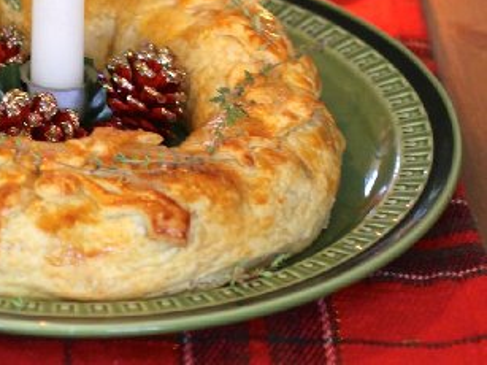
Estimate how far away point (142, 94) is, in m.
0.81
